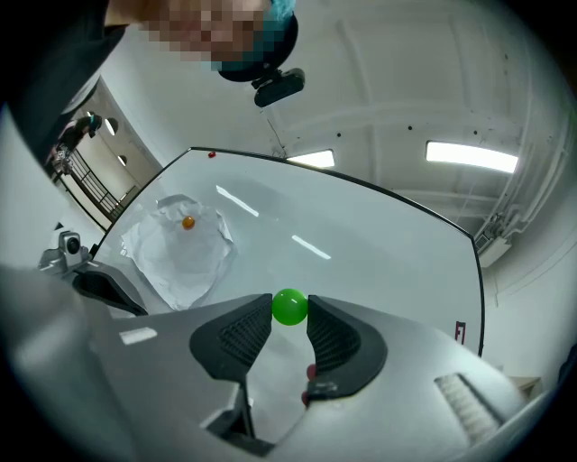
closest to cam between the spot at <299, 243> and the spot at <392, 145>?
the spot at <299, 243>
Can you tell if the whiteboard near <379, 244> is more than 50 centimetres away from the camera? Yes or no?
no
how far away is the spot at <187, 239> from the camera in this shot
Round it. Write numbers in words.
twenty-five centimetres
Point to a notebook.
not in the image
